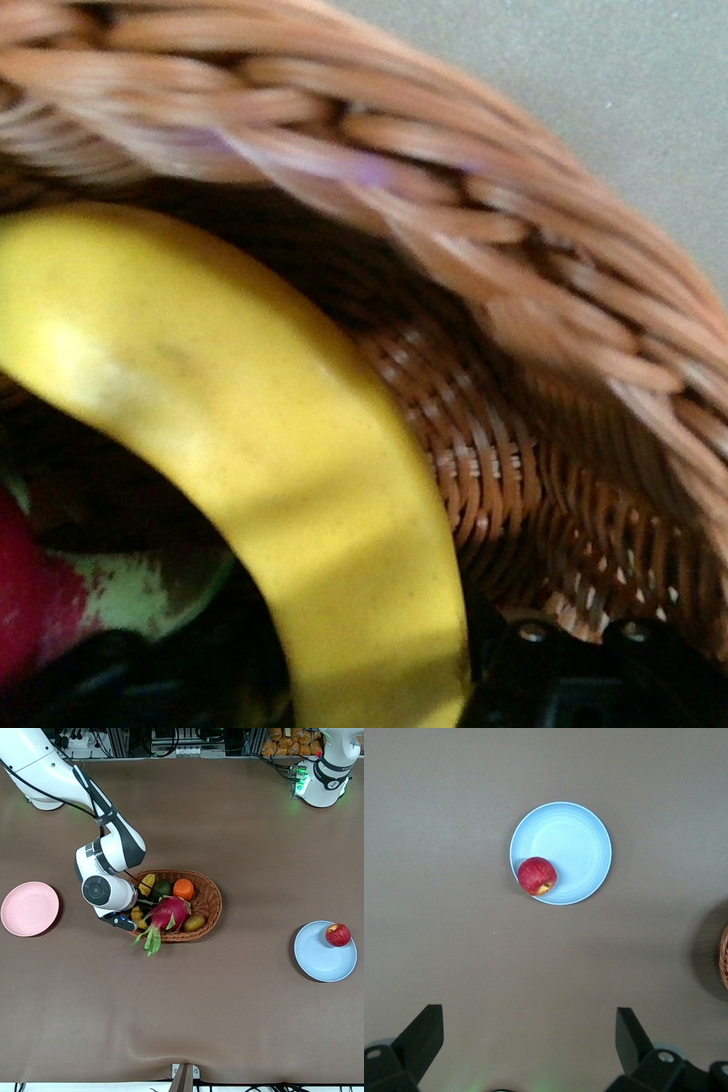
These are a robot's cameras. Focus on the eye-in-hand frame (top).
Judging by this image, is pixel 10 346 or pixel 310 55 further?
pixel 10 346

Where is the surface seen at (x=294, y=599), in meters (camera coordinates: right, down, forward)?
(-0.011, 0.038, 0.094)

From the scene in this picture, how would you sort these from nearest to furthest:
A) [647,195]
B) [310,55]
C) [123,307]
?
[310,55], [123,307], [647,195]

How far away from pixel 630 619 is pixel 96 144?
0.123m

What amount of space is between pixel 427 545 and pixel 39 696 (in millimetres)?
69

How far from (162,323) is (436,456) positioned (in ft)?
0.265

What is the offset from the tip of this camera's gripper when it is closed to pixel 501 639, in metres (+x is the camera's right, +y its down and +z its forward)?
(0.022, -0.009, -0.057)

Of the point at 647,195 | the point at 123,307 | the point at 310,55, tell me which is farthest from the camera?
the point at 647,195

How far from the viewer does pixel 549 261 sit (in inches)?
2.53

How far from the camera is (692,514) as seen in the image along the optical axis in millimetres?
80

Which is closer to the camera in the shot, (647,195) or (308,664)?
(308,664)

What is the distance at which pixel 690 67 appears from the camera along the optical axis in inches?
4.30

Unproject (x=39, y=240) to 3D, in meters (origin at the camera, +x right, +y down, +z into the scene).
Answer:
(-0.048, -0.019, 0.092)

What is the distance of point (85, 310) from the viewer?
8.9cm

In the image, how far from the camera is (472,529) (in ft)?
0.500

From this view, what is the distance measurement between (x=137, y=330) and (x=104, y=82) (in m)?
0.037

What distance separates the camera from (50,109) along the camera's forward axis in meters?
0.082

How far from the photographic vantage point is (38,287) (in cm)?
9.0

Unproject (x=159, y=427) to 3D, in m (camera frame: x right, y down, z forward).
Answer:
(-0.030, 0.009, 0.090)

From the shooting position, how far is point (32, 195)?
0.107 m

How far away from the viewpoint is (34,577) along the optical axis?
11.8 centimetres

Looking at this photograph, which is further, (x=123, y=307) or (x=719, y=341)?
(x=123, y=307)

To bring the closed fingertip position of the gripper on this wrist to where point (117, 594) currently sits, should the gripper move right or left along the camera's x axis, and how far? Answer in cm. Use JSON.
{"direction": "left", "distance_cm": 5.6}

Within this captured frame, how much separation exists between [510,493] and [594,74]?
0.321ft

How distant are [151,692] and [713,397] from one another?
0.104 m

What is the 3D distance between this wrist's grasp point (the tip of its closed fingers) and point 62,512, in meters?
0.087
